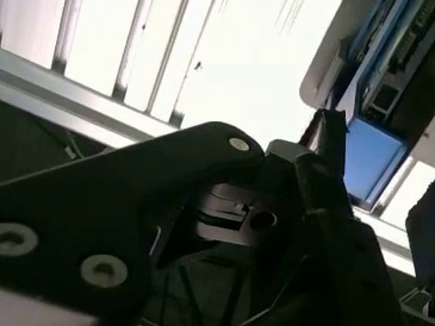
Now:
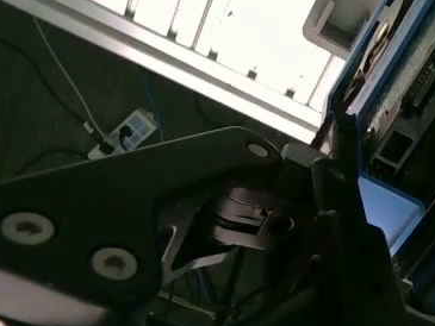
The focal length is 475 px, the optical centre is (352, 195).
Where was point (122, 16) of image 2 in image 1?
[48, 69]
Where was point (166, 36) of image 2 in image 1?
[110, 96]
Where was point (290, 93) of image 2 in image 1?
hidden
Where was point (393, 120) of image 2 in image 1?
moved
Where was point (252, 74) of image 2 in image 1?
hidden
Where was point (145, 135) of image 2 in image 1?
hidden
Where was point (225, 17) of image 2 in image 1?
[192, 70]
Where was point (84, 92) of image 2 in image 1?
hidden
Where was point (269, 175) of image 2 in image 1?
on the gripper
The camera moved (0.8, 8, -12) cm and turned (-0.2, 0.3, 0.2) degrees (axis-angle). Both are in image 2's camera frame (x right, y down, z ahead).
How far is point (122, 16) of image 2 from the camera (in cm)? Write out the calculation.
Match in image 1: (48, 69)
Lens distortion: too large to triangulate
Estimated depth ≈ 42.4 cm
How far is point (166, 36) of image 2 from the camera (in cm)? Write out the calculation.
Match in image 1: (110, 96)
Lens distortion: small
Without the rotation = (110, 96) rotated by (0.2, -0.3, -0.2) degrees = (106, 95)
Shift in x = 106 − 166 = -60 px
Pixels from centre = 106 − 352 = -246 px
Depth = (focal length × move right − pixels from centre × move ahead) ÷ shift = (475 × 0.8 − (-246) × (-12)) ÷ (-60) = (380 − 2952) ÷ (-60) = -2572 ÷ (-60) = 42.9 cm
